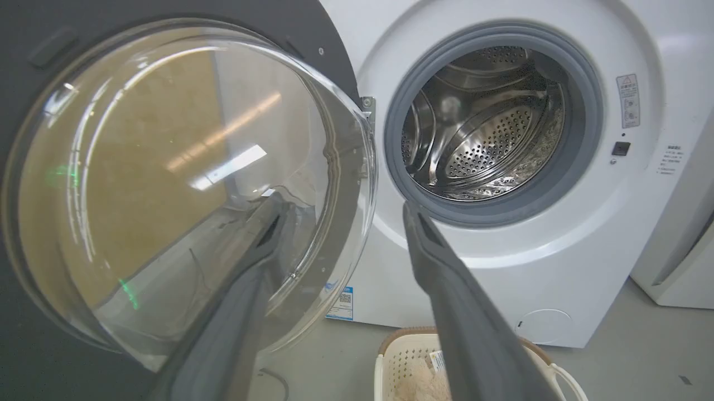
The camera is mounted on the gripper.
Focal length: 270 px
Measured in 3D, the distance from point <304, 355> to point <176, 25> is 64.8 centimetres.
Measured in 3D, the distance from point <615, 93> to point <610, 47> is 6.8 centimetres.
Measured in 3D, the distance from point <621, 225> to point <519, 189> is 17.0 centimetres.
